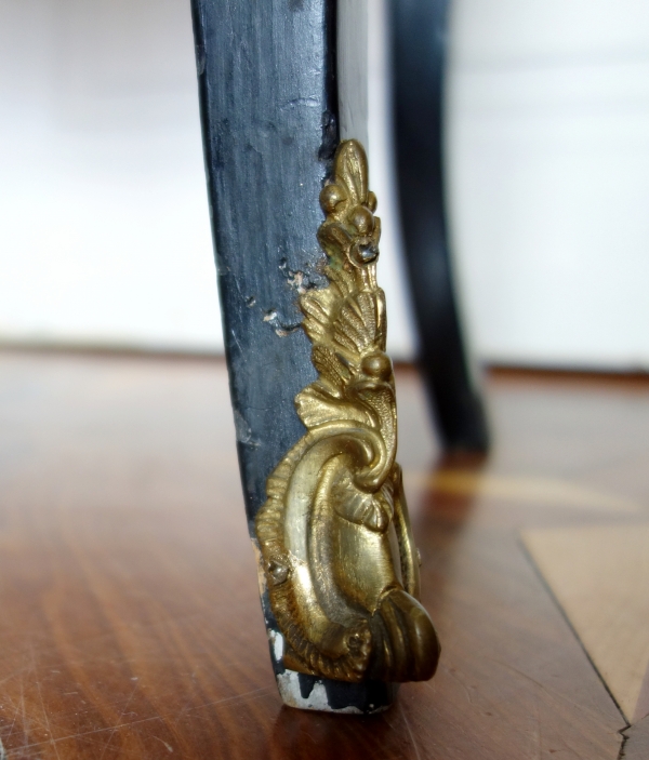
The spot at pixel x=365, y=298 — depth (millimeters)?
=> 279
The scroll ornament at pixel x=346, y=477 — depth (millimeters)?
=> 281
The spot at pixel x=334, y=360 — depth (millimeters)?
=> 283
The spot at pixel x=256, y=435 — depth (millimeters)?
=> 291
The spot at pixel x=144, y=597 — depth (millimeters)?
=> 360
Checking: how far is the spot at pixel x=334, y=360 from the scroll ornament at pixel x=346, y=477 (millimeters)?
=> 24
